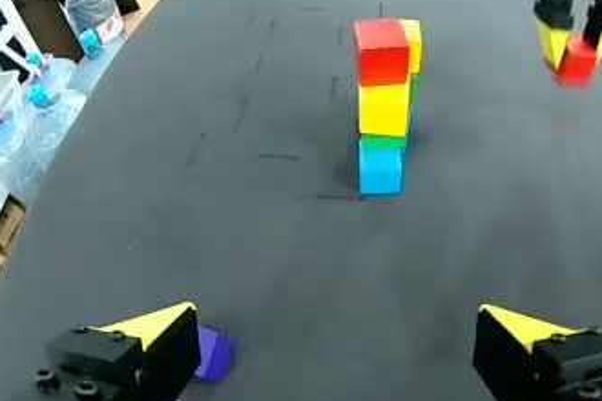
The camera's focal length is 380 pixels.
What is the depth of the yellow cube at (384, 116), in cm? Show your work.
Physical size ~ 3.0 cm
Endpoints: (384, 86), (384, 133)
Size in the image = 133 - 86 = 47 px
Distance = focal length * physical size / size in the image = 380 * 3.0 / 47 = 24.3 cm
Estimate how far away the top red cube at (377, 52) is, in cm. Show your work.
Physical size ~ 3.0 cm
Endpoints: (356, 54), (407, 50)
Size in the image = sqrt((407 - 356)**2 + (54 - 50)**2) = 51 px
Distance = focal length * physical size / size in the image = 380 * 3.0 / 51 = 22.4 cm
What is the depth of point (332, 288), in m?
0.252
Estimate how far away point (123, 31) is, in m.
1.813
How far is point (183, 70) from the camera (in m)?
0.402
